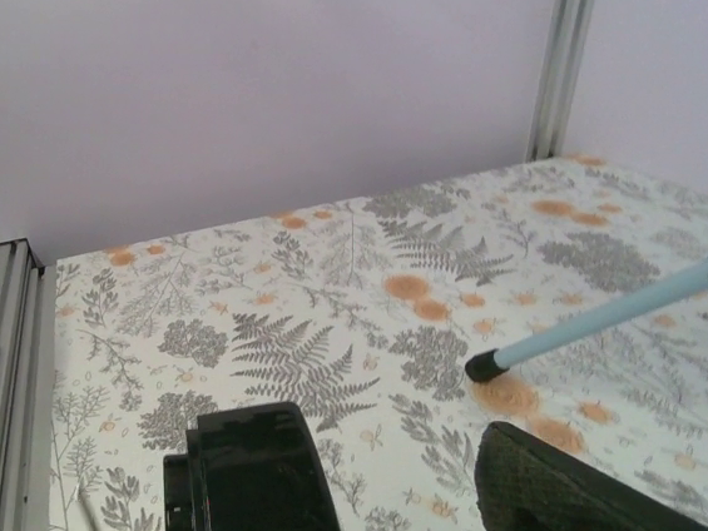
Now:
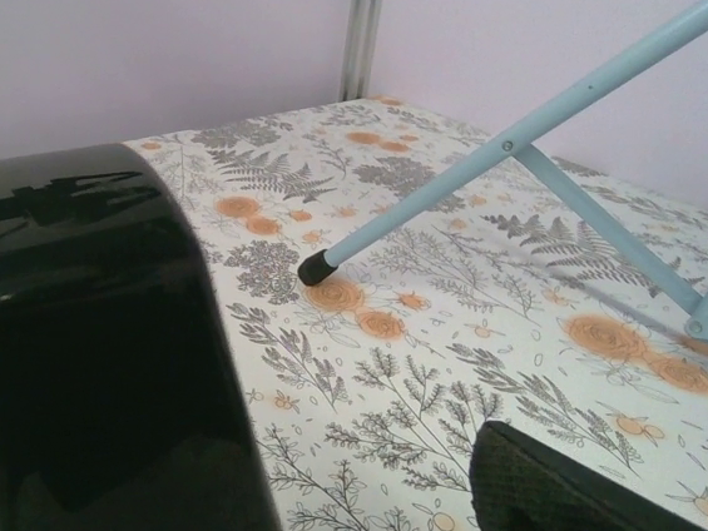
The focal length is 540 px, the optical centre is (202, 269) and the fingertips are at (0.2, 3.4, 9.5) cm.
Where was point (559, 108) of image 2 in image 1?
out of view
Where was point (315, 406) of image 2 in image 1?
[474, 518]
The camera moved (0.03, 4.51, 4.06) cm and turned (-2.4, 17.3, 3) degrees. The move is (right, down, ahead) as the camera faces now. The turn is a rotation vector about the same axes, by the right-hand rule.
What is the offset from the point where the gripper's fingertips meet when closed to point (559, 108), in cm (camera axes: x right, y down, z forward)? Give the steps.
Match in image 1: out of view, so can't triangulate
Depth by eye ≈ 26.2 cm
Right of the camera ≈ 17.5 cm
Down from the camera ≈ -7.9 cm
Offset = (right, down, depth) - fingertips = (17.5, -7.9, 26.2) - (0.2, 3.4, 9.5) = (17.3, -11.3, 16.7) cm
Between the fingers? no
